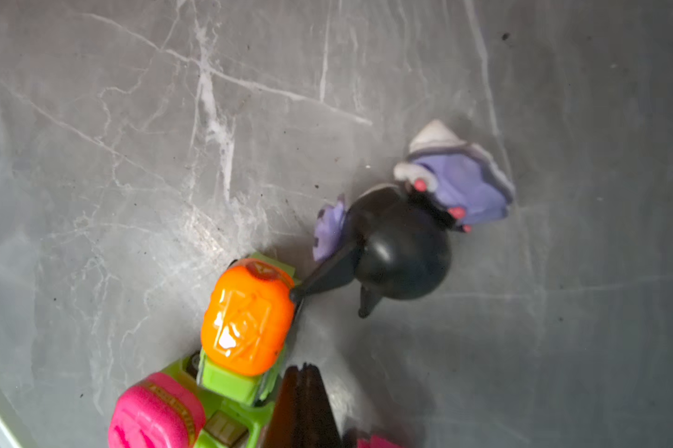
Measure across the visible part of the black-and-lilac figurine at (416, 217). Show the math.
Actual size ≈ 5.6 cm
Edge pixels: (324, 291), (492, 157)
Size in pixels = √((492 − 324)² + (291 − 157)²) = 215 px
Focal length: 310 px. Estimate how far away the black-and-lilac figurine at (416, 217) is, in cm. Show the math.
Distance = focal length × actual size ÷ size in pixels = 310 × 5.6 ÷ 215 = 8.1 cm
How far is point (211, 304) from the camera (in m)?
0.093
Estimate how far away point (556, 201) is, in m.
0.106
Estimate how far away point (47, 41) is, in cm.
14.5
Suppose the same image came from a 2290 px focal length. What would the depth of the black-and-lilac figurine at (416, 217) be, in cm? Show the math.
Distance = focal length × actual size ÷ size in pixels = 2290 × 5.6 ÷ 215 = 59.6 cm
